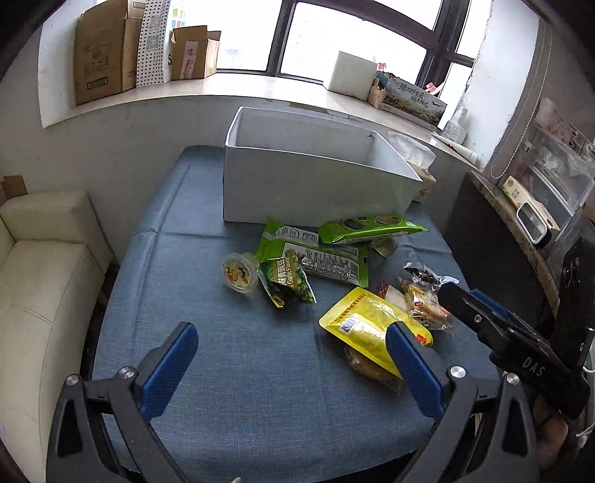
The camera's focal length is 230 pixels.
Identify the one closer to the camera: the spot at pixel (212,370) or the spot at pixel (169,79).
the spot at pixel (212,370)
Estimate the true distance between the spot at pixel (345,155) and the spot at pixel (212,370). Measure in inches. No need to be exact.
18 inches
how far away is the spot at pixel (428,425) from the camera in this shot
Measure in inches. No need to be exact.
7 inches
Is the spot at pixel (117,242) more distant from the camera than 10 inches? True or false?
true
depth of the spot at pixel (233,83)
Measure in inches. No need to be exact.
20 inches
